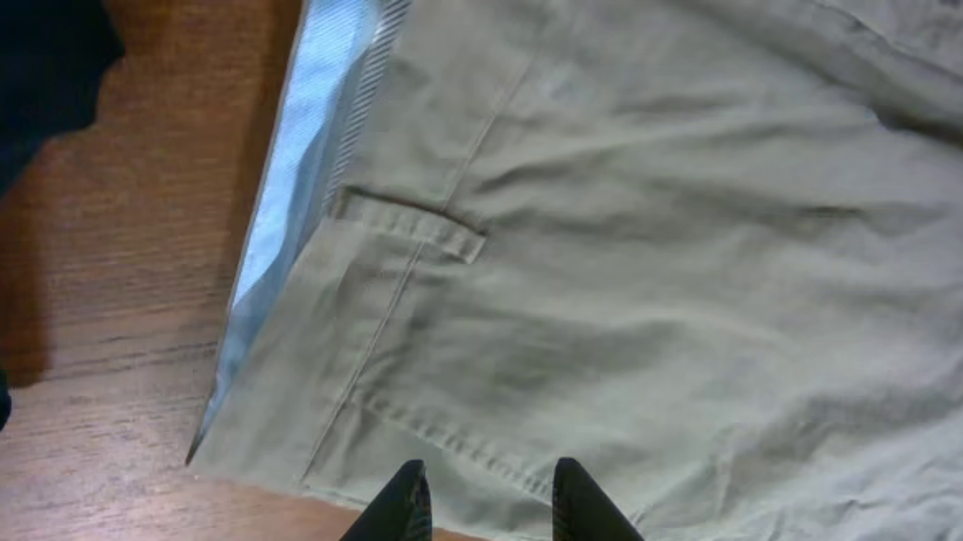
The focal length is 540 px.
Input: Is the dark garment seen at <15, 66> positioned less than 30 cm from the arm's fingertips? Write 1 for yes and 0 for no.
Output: 1
